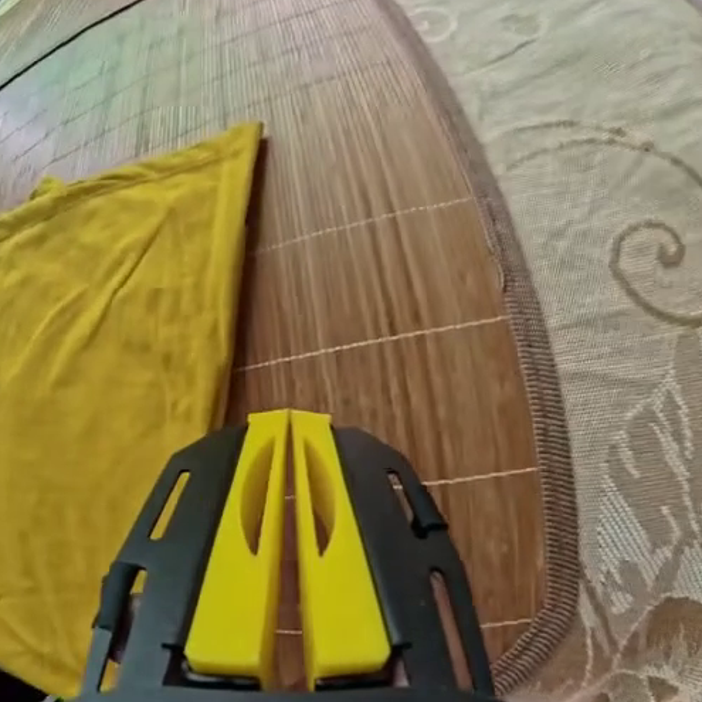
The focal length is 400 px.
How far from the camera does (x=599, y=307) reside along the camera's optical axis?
0.19 m

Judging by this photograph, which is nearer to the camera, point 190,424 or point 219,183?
point 190,424

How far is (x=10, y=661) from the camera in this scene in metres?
0.18

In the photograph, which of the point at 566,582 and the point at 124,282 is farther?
the point at 124,282

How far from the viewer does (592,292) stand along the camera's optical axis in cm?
19.4

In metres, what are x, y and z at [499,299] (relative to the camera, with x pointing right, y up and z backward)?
(0.080, 0.029, -0.209)

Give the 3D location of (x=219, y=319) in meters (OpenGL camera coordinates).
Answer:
(-0.076, 0.020, -0.224)

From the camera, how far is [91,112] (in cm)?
34.6

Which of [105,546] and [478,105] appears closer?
[105,546]

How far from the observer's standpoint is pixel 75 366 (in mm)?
243

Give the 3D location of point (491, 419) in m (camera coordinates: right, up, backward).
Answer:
(0.071, -0.032, -0.193)

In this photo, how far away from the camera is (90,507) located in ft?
0.69

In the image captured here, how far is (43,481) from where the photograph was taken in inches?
8.79

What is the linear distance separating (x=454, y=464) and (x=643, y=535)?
0.349 ft

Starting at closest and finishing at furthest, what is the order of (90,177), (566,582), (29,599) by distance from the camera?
(566,582) < (29,599) < (90,177)

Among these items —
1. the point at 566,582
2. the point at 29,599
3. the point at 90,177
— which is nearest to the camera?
the point at 566,582

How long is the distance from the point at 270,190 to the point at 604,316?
0.712ft

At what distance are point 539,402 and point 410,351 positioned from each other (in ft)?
0.23

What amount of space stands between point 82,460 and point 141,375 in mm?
76

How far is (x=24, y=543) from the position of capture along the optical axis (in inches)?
8.33

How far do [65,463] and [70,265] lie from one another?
0.530ft

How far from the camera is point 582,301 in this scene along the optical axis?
0.641ft

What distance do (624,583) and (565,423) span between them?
0.09 metres
